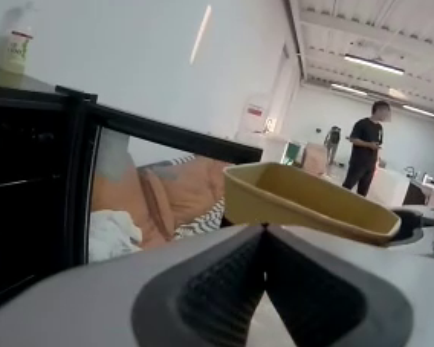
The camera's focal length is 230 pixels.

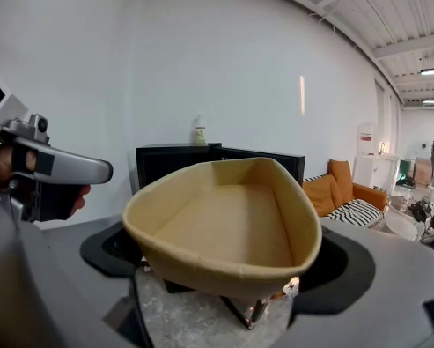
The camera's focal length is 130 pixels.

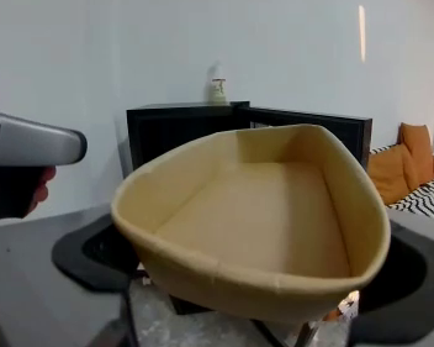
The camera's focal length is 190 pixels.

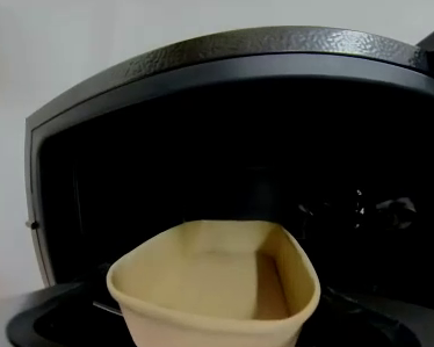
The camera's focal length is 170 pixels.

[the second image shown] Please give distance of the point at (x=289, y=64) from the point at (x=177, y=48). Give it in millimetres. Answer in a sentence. The straight-line distance between the point at (x=289, y=64) and the point at (x=177, y=48) is 1010 millimetres.
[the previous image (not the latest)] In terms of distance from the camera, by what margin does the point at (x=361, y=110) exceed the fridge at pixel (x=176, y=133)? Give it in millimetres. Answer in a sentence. The additional distance from the camera to the point at (x=361, y=110), beyond the fridge at pixel (x=176, y=133), is 335 millimetres.
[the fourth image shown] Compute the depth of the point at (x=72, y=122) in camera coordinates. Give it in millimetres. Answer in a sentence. The point at (x=72, y=122) has a depth from the camera of 105 millimetres.
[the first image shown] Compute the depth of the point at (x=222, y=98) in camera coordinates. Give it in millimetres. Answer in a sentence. The point at (x=222, y=98) appears at a camera distance of 1989 millimetres.
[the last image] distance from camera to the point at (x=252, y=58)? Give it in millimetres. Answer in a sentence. Along the camera's viewing axis, the point at (x=252, y=58) is 82 millimetres out.
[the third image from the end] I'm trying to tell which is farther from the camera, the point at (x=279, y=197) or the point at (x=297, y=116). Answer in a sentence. Between the point at (x=279, y=197) and the point at (x=297, y=116), the object deeper in the scene is the point at (x=297, y=116).
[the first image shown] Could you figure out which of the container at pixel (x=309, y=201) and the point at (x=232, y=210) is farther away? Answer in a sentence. Comparing the point at (x=232, y=210) and the container at pixel (x=309, y=201), the more distant object is the container at pixel (x=309, y=201).
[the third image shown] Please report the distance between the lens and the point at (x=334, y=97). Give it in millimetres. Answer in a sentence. The point at (x=334, y=97) lies at roughly 920 millimetres from the camera.
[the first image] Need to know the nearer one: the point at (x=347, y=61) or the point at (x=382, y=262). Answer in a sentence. Comparing the point at (x=347, y=61) and the point at (x=382, y=262), the smaller distance from the camera belongs to the point at (x=382, y=262).
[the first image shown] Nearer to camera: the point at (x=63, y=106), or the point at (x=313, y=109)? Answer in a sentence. From the camera's viewpoint, the closer of the point at (x=63, y=106) and the point at (x=313, y=109) is the point at (x=63, y=106).
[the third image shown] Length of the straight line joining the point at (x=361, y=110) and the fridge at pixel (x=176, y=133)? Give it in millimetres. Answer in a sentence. The point at (x=361, y=110) and the fridge at pixel (x=176, y=133) sit about 1187 millimetres from each other.
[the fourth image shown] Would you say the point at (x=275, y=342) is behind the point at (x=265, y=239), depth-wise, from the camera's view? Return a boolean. false
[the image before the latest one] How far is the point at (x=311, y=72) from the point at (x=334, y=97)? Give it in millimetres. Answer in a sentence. distance from the point at (x=311, y=72) to the point at (x=334, y=97) is roughly 231 millimetres
